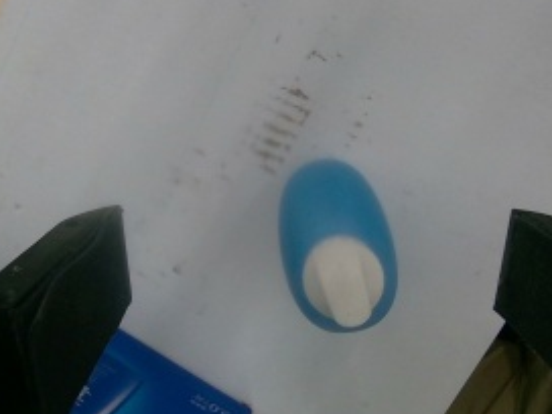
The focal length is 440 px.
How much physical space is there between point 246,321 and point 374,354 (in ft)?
0.366

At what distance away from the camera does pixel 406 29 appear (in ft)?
1.138

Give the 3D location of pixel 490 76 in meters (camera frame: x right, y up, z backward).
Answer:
(0.168, 0.103, -0.345)

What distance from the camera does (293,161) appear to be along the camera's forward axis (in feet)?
1.196

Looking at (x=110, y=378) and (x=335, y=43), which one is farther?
(x=335, y=43)

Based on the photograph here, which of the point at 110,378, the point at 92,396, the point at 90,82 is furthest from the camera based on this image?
the point at 90,82

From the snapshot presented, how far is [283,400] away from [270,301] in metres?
0.089

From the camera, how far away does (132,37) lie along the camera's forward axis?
0.365m

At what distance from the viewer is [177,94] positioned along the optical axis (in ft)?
1.203

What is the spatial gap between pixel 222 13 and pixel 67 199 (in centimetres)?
20.9

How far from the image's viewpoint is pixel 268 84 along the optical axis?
1.181 feet

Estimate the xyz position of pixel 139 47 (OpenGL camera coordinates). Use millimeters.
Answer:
(-116, 134, -365)

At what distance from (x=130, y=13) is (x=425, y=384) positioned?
1.307ft

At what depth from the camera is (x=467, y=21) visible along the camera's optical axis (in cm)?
34.3

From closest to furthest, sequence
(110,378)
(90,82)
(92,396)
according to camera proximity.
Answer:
(92,396), (110,378), (90,82)

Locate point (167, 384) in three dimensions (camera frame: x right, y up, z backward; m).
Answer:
(-0.088, -0.144, -0.358)

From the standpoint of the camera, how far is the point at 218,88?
14.31 inches

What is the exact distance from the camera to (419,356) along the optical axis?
1.221 ft

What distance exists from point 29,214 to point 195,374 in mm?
206

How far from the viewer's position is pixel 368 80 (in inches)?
13.91

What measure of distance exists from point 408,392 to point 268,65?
0.297m

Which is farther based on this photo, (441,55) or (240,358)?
(240,358)

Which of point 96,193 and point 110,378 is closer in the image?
point 110,378
